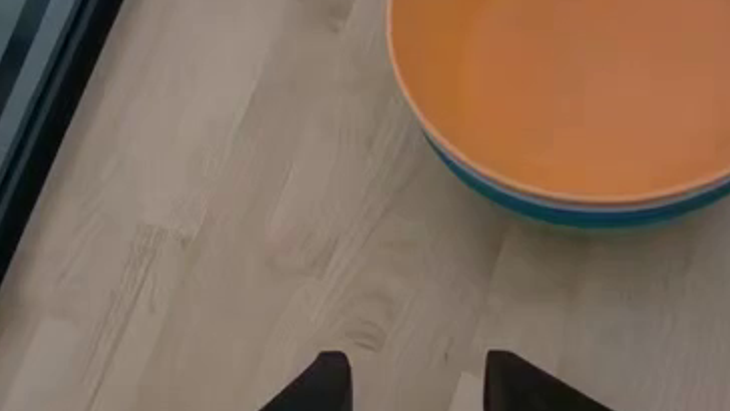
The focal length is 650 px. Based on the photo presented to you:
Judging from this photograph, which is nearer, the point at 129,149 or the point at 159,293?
the point at 159,293

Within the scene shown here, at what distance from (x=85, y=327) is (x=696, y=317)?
1.119 feet

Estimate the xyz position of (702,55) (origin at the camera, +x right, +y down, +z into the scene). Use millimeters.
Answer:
(138, -61, 271)

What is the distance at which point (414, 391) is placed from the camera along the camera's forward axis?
32.5 centimetres

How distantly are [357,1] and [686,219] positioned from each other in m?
0.229

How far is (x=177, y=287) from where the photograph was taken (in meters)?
0.382

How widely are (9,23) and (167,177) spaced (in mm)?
1426

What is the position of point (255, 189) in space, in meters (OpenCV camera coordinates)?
(-0.065, -0.009, 0.389)

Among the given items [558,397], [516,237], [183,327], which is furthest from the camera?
[183,327]

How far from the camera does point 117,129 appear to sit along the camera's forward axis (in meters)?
0.433

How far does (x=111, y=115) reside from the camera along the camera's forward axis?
438 mm

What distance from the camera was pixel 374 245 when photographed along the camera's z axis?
35.6cm

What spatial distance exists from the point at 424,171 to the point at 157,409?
0.203 meters

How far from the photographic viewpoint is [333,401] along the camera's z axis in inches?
3.28

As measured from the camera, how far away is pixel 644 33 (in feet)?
0.929

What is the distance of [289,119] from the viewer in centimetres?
39.8

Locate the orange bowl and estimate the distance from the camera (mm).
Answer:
(632, 43), 284 mm

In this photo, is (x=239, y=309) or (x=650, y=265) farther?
(x=239, y=309)
